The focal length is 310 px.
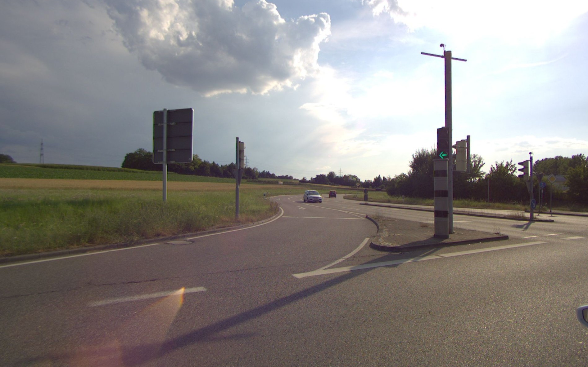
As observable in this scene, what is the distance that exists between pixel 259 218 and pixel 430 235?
7.30m

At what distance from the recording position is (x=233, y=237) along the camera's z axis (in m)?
8.84

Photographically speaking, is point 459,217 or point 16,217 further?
point 459,217

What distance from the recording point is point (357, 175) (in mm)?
59210

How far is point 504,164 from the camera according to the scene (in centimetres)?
4255

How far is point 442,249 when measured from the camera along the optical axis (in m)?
7.81

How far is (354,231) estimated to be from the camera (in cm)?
1042

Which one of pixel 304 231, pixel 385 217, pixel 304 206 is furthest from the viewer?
pixel 304 206

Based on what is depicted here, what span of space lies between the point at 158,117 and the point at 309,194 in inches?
979

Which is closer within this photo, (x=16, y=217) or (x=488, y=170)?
(x=16, y=217)

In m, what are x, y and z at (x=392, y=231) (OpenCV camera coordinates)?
(3.24, 1.51, 10.01)

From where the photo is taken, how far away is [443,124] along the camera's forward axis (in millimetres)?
10753

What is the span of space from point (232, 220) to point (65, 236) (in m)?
6.15

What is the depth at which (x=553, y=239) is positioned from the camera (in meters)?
9.69

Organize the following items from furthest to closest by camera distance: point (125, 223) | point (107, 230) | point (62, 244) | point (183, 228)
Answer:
point (183, 228) > point (125, 223) > point (107, 230) > point (62, 244)

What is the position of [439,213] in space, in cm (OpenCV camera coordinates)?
(452, 90, 948)

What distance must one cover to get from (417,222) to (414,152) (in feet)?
170

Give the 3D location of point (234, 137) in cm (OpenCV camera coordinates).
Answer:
(-258, -191, 1337)

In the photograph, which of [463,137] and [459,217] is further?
[459,217]

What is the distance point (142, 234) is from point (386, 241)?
258 inches

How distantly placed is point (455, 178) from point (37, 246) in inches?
1931

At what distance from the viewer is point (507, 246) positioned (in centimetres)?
818

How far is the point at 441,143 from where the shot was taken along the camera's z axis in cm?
1053
